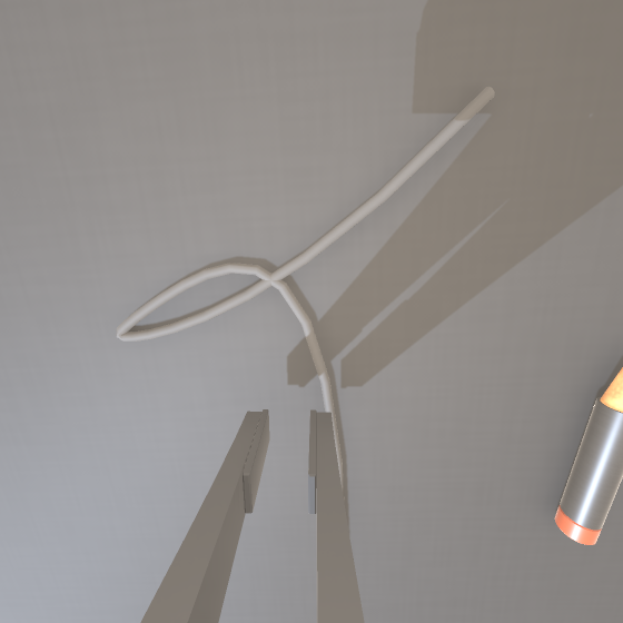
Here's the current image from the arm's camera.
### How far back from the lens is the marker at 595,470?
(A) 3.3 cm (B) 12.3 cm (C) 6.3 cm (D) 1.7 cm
(B) 12.3 cm

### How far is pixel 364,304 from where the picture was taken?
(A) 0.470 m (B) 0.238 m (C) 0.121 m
(C) 0.121 m

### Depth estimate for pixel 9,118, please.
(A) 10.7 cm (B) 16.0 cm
(A) 10.7 cm

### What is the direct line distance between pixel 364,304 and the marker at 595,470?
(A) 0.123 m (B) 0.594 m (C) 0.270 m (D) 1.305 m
(A) 0.123 m

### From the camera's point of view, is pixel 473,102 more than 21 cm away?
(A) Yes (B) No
(B) No

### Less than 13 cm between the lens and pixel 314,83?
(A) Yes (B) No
(A) Yes

